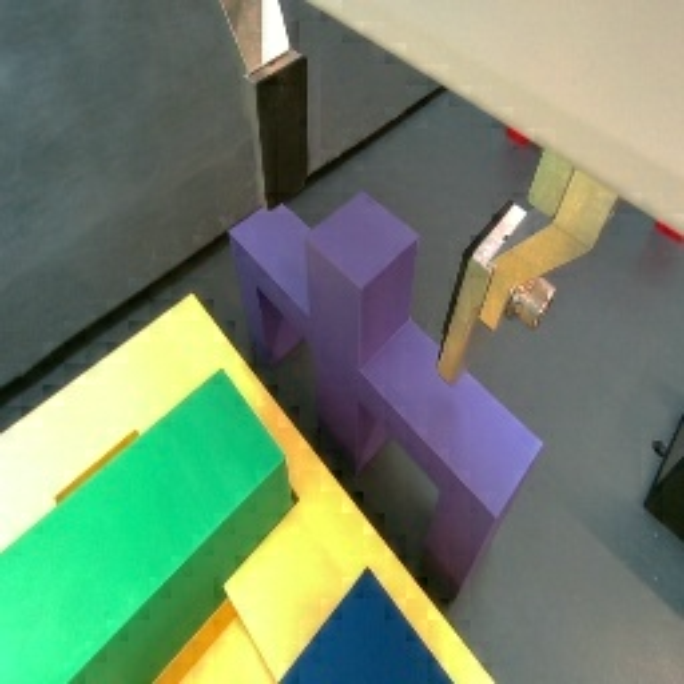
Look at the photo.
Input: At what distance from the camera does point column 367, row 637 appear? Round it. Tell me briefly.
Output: From the lens, point column 367, row 637 is about 10 centimeters away.
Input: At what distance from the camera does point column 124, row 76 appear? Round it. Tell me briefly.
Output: From the lens, point column 124, row 76 is about 27 centimeters away.
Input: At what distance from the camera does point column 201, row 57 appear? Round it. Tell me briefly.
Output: From the lens, point column 201, row 57 is about 29 centimeters away.
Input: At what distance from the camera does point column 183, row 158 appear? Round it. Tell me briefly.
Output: From the lens, point column 183, row 158 is about 29 centimeters away.
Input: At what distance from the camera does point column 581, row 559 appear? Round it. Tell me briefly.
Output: From the lens, point column 581, row 559 is about 19 centimeters away.
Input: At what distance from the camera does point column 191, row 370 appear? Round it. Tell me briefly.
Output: From the lens, point column 191, row 370 is about 18 centimeters away.
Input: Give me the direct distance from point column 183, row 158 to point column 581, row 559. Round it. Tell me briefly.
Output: From point column 183, row 158 to point column 581, row 559 it is 29 centimeters.
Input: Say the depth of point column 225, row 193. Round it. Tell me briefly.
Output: Point column 225, row 193 sits 30 centimeters from the camera.
